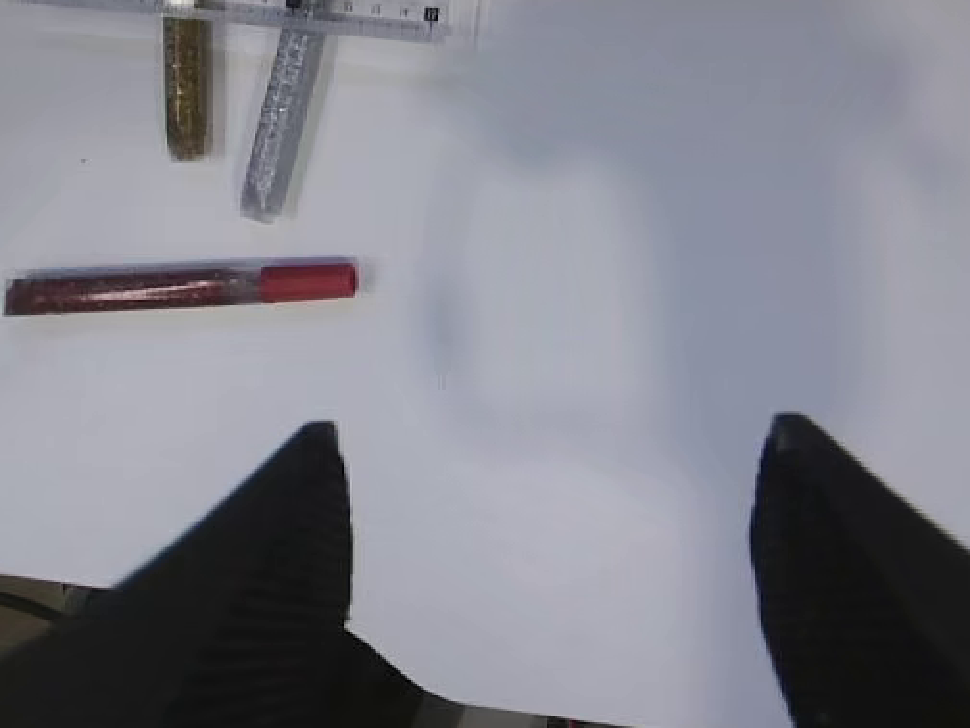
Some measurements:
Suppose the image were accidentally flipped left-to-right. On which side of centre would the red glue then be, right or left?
right
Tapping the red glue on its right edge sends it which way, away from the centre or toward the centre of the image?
away from the centre
